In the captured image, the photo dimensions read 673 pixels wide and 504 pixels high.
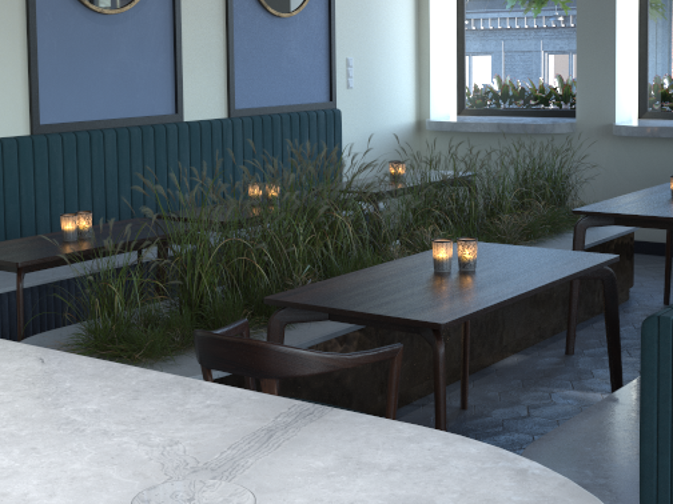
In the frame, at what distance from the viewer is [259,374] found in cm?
338

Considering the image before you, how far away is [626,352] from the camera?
251 inches

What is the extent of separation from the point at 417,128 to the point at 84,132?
157 inches

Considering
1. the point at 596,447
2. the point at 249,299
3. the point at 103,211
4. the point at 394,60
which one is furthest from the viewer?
the point at 394,60

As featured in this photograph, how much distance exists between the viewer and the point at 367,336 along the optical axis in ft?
16.7

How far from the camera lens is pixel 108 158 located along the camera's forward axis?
703 cm

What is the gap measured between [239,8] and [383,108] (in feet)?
6.66

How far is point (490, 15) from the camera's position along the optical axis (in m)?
10.2

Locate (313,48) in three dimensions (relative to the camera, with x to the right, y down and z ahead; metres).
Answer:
(-0.17, -1.53, 8.82)

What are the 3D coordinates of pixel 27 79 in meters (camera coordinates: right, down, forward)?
(-1.75, -0.97, 6.54)

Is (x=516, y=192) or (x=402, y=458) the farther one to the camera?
(x=516, y=192)

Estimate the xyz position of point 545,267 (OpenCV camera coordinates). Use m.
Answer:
(0.79, 0.05, 4.62)

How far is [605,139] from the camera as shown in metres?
9.32

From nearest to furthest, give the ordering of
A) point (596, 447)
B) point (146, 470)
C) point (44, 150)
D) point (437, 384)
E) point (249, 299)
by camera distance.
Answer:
1. point (146, 470)
2. point (596, 447)
3. point (437, 384)
4. point (249, 299)
5. point (44, 150)

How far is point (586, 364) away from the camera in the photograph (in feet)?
20.1

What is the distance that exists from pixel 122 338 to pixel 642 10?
20.9ft

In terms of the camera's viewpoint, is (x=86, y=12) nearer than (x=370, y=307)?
No

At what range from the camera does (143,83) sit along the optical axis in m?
7.34

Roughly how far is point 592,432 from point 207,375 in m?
1.15

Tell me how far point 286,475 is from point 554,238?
5.84 m

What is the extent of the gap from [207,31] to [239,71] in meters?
0.43

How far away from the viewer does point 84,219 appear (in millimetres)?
5379

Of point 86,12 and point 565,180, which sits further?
point 565,180
